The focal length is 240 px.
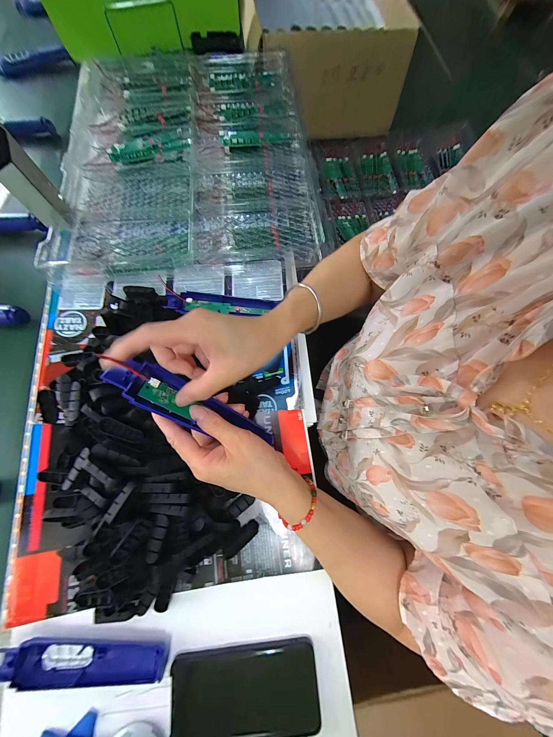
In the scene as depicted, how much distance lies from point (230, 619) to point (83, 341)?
42.7 centimetres

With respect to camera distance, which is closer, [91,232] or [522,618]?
[522,618]

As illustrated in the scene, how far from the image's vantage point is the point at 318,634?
27.9cm

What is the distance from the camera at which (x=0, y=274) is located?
0.450 m

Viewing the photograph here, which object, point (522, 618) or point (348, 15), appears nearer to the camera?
point (522, 618)

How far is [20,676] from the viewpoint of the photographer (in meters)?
0.254

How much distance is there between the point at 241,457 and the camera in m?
0.221

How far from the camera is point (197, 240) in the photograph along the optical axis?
421 millimetres

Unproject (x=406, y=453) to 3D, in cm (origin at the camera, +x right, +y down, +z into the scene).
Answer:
(11.2, 7.4, 20.9)

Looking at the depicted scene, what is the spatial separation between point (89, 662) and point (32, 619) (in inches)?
3.18

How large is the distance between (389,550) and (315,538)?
8.4 cm

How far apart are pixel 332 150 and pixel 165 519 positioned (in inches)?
36.41

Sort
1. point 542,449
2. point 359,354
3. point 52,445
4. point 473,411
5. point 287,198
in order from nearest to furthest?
point 542,449, point 473,411, point 359,354, point 52,445, point 287,198

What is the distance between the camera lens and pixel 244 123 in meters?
0.487

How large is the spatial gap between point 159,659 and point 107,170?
0.746 metres

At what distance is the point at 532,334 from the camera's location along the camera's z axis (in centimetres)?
14.0

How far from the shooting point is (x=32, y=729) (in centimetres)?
25.8

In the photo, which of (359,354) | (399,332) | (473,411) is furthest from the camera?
(359,354)

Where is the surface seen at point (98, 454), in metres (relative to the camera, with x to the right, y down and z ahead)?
(-0.195, 0.094, 0.265)

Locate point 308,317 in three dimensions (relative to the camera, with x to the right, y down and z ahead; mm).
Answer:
(36, -57, 271)

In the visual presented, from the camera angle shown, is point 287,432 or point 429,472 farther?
point 287,432

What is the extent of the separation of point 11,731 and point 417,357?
568 mm

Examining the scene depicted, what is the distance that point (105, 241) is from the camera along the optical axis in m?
0.405
